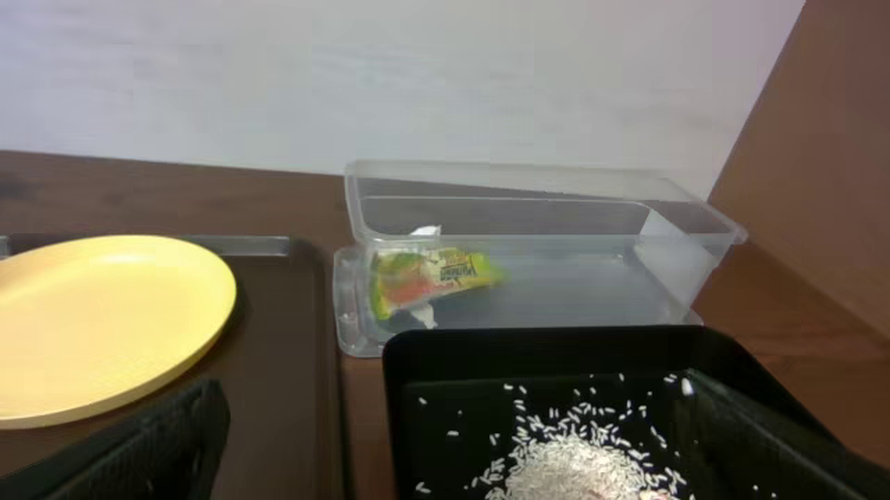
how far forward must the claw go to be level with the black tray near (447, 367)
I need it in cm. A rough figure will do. The black tray near (447, 367) is 18 cm ahead.
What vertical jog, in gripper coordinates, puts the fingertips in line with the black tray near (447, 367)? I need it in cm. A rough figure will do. You'd move 13 cm down.
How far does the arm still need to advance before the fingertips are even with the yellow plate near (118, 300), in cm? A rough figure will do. Approx. 22 cm.
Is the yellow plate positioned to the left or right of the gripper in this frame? It's left for the yellow plate.
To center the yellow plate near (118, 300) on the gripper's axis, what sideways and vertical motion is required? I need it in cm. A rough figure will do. You'd move 24 cm left and 10 cm down.
